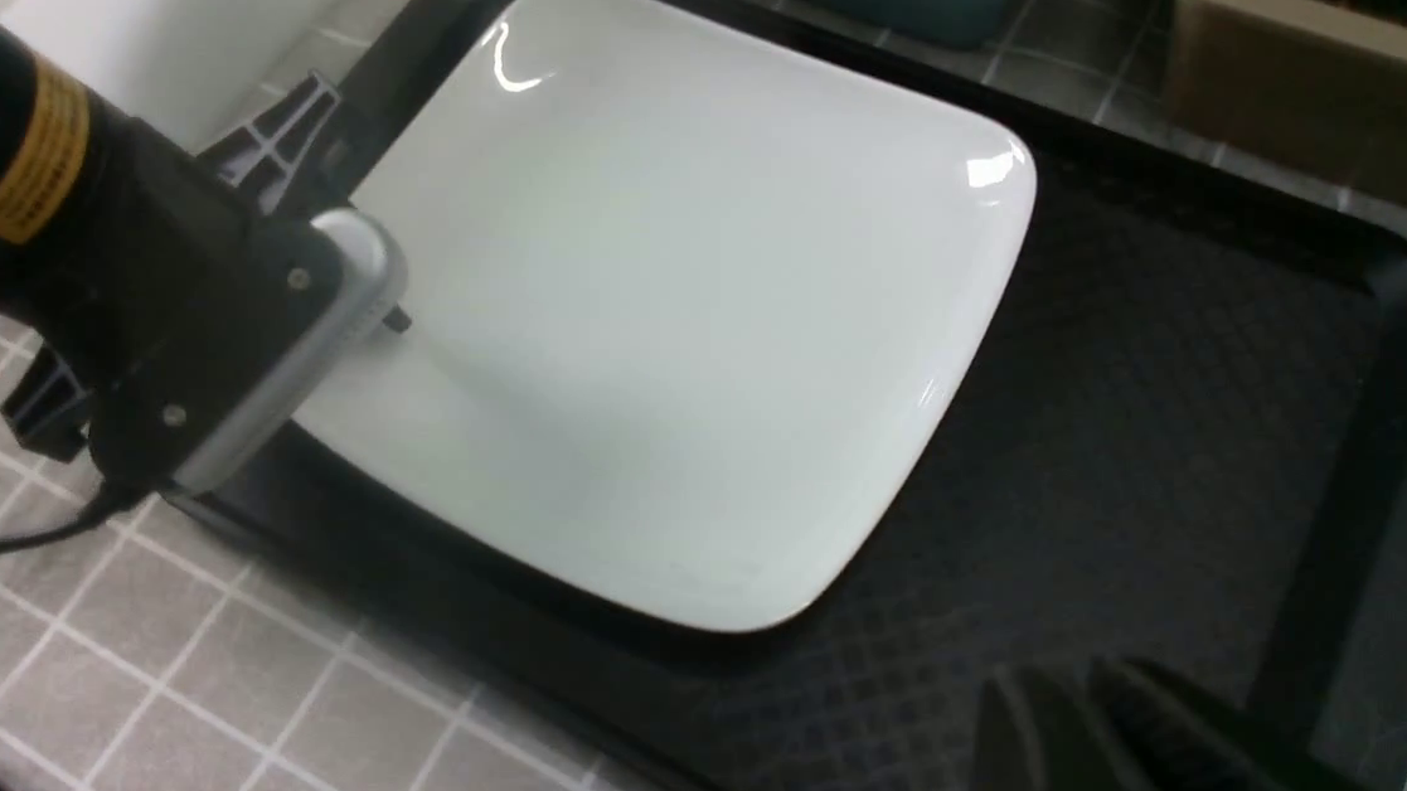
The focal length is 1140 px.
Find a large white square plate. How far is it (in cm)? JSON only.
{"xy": [706, 223], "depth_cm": 45.4}
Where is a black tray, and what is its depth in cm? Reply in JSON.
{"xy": [1164, 503], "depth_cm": 39.0}
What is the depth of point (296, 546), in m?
0.41
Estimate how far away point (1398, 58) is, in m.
0.35
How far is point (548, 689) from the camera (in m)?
0.38
